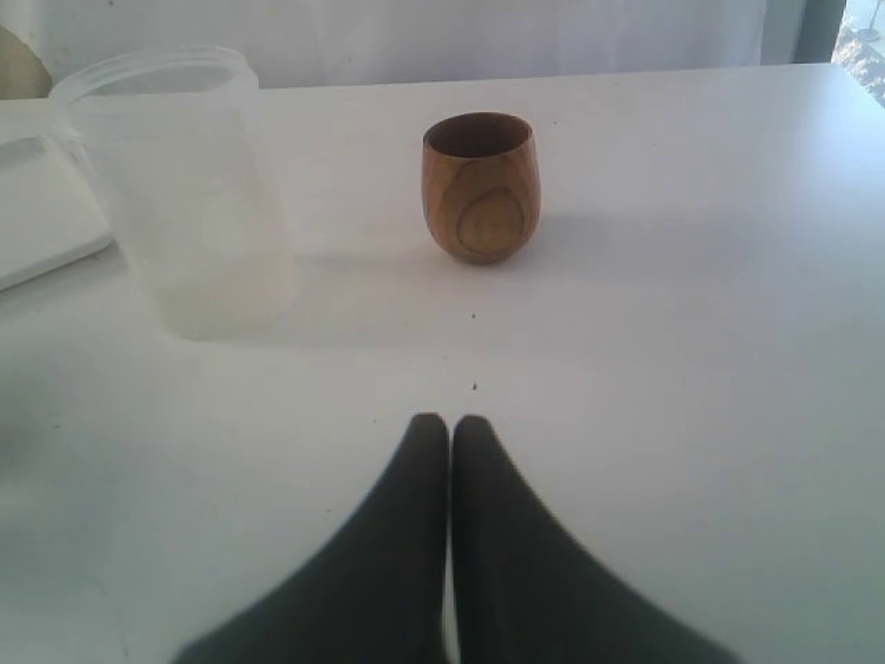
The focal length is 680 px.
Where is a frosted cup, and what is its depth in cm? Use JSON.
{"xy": [158, 125], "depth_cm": 32.9}
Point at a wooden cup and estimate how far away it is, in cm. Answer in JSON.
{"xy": [480, 186], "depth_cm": 41.9}
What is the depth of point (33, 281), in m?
0.51
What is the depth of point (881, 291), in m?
0.41
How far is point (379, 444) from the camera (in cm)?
35.0
